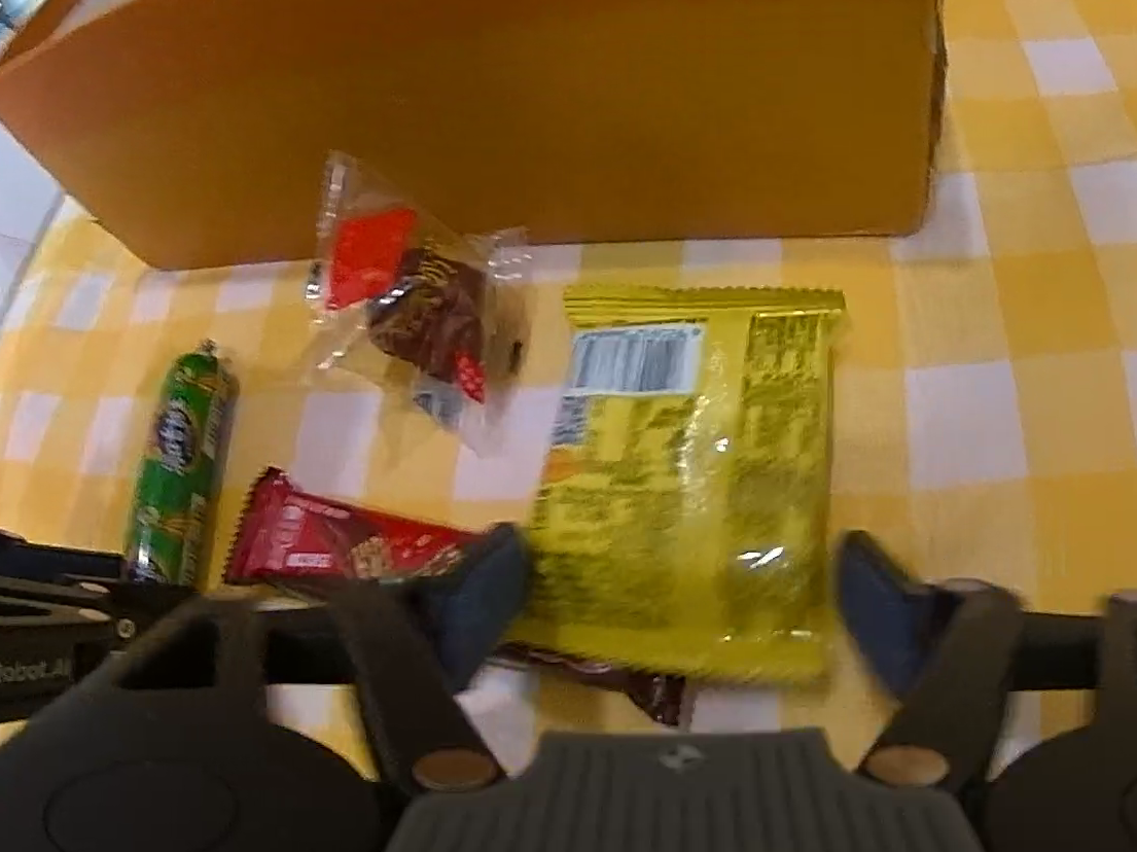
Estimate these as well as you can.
Please work out how wide the yellow packet at <696, 454> is. [cm] Format: JSON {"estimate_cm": 6.2}
Depth reading at the yellow packet at <696, 454> in cm? Format: JSON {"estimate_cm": 16.0}
